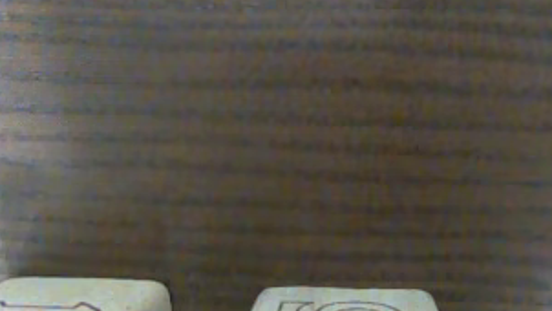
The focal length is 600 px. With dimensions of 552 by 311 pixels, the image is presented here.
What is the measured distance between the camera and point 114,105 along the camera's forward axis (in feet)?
0.34

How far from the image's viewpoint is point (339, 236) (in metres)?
0.10

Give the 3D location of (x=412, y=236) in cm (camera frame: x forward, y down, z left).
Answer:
(9.8, 1.4, -2.3)

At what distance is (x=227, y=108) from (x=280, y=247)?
2.5 cm

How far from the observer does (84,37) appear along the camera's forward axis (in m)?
0.10

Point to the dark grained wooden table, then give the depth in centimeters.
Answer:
[514, 110], 9.4 centimeters

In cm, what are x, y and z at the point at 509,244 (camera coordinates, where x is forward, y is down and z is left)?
(9.6, 1.5, -3.9)

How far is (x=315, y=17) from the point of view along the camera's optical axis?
0.10 m

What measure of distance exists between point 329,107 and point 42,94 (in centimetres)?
4.8

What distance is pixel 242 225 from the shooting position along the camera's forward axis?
0.10m

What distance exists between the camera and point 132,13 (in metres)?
0.10

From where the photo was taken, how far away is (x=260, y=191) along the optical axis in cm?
10.1

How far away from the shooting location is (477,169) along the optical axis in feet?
0.31

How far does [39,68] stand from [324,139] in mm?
48

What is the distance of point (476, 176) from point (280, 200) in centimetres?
3.3
